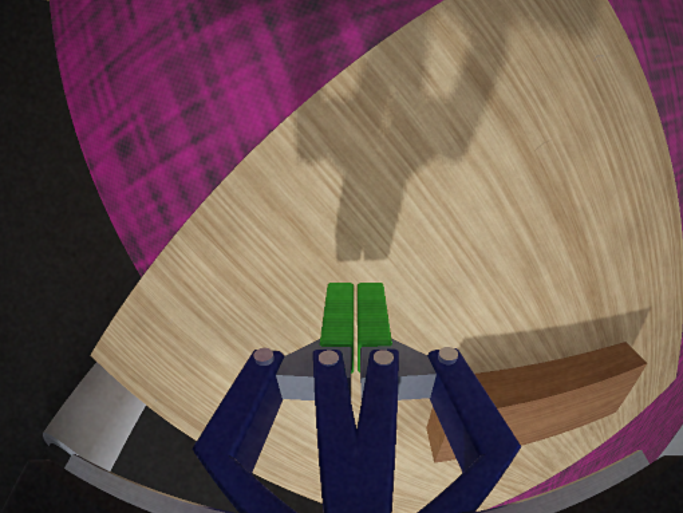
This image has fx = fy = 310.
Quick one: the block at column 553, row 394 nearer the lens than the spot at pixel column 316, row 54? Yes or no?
no
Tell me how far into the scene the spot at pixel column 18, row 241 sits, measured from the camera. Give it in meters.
around 0.261 m
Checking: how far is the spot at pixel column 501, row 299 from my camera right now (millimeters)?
around 116 mm
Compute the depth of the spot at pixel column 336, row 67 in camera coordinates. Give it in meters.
around 0.083 m
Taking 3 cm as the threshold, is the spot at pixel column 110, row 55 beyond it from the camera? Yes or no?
yes
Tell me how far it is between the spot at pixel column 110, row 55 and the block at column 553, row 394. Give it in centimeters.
around 24.0 cm
